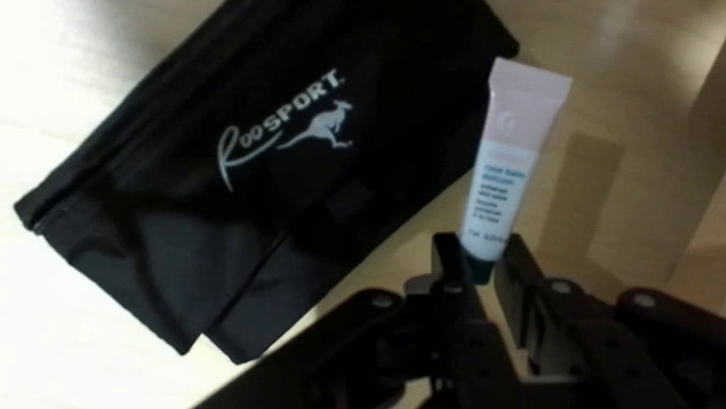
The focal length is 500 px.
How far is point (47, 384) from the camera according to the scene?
0.214m

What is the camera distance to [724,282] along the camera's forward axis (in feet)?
0.507

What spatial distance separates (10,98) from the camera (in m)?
0.184

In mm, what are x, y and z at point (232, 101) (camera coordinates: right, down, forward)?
(-44, -35, 173)

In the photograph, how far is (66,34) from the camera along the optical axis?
18.1 cm

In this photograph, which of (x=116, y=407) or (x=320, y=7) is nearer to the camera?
(x=320, y=7)

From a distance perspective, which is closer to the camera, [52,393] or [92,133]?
[92,133]

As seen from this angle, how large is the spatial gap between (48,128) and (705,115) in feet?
0.871

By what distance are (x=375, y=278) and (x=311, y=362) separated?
0.122 metres

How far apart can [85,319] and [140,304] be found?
0.047 meters

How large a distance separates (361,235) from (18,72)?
13.3cm

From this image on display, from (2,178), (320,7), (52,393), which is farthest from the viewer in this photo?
(52,393)

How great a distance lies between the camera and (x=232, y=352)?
0.688 ft

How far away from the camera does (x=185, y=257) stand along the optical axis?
17.9cm

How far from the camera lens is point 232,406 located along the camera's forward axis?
8.7 cm

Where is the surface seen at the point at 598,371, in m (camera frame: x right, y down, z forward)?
(0.043, 0.030, 0.088)

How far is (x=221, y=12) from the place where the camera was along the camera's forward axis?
175mm
